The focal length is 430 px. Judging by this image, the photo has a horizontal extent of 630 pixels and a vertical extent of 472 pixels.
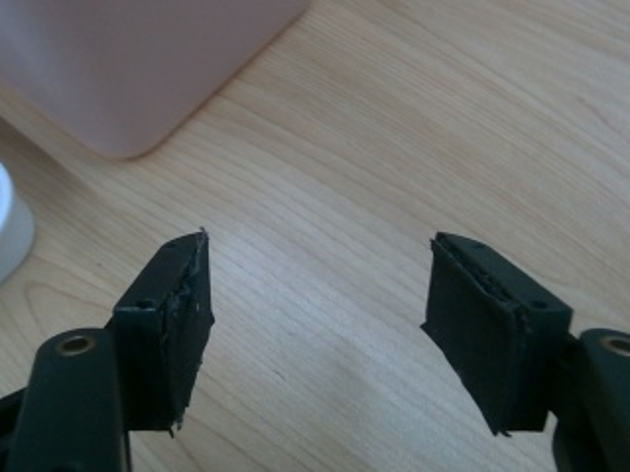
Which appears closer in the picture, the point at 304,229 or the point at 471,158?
the point at 304,229

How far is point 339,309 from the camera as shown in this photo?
0.532 feet

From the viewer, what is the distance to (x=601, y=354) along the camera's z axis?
0.07 metres

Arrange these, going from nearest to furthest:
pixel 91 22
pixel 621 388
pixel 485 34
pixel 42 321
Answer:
1. pixel 621 388
2. pixel 91 22
3. pixel 42 321
4. pixel 485 34

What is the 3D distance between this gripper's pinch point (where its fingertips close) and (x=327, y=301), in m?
0.05

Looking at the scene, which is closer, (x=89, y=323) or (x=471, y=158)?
(x=89, y=323)

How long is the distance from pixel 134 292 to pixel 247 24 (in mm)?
152

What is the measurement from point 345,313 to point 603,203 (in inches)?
4.92

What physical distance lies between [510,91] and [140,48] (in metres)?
0.17

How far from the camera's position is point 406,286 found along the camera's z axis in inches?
6.64

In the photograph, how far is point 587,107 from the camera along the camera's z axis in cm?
21.5

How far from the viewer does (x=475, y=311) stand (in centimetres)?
8.5

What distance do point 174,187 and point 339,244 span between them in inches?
2.87

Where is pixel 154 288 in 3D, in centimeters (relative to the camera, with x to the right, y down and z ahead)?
(-2.8, 0.9, 7.3)

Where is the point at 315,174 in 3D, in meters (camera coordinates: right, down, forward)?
(0.000, -0.027, 0.185)

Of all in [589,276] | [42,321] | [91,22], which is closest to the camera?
[91,22]

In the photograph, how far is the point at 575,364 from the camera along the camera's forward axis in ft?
0.23

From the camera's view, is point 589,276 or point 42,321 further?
point 589,276

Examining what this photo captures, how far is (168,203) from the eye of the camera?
17.3 centimetres

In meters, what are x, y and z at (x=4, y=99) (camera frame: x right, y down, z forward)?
(-0.142, -0.063, 0.185)

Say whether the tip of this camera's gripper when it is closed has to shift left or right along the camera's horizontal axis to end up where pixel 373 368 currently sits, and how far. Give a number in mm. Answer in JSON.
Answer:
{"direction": "right", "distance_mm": 20}

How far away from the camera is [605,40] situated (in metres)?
0.24

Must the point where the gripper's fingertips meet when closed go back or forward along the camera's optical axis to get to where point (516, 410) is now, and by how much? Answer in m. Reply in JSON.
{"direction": "back", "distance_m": 0.037}

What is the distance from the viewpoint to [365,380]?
153mm

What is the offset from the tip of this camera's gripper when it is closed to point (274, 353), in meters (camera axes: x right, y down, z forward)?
(-0.015, 0.034, 0.041)

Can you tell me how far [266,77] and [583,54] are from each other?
16.5 centimetres

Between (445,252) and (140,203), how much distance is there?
127mm
